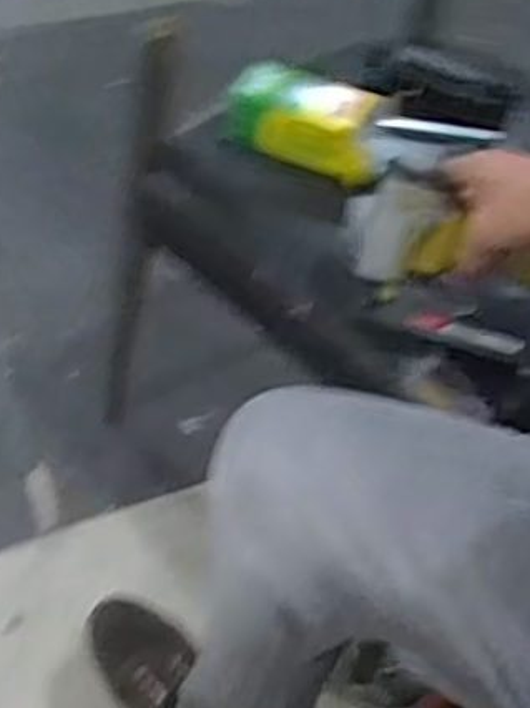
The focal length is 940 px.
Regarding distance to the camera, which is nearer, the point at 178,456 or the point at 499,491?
the point at 499,491

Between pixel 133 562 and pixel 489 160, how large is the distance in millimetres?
652

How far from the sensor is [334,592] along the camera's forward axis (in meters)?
0.624

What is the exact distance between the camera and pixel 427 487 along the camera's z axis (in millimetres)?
589

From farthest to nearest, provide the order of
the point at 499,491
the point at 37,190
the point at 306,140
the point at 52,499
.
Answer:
1. the point at 37,190
2. the point at 52,499
3. the point at 306,140
4. the point at 499,491

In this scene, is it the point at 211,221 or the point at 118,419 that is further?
the point at 118,419

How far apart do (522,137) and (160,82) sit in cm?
100.6

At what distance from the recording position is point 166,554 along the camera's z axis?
1.110 metres

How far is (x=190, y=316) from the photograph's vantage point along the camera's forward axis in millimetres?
1263

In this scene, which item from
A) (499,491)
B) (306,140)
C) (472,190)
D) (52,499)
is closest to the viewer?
(499,491)

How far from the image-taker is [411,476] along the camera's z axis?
23.50 inches

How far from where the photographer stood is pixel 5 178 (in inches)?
62.23

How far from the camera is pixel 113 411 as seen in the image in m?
1.256

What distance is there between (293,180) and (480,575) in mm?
466

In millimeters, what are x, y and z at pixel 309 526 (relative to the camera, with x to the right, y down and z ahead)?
(29, 113, 618)

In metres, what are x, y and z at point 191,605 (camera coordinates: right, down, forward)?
(-0.084, 0.288, 1.068)

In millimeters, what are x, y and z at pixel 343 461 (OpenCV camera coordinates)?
(51, 70, 618)

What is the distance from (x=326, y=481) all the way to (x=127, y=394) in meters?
0.685

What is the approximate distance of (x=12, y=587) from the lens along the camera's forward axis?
3.527ft

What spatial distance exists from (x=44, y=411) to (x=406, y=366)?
629 mm

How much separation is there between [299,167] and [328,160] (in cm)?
2.8

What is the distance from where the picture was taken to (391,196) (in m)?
0.727
